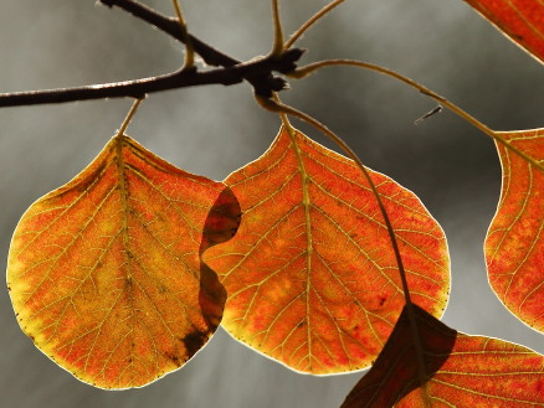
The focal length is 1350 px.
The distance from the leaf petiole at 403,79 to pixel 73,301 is 66 mm.
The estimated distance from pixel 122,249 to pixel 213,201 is 17 mm.
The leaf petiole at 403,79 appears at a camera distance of 201 mm.
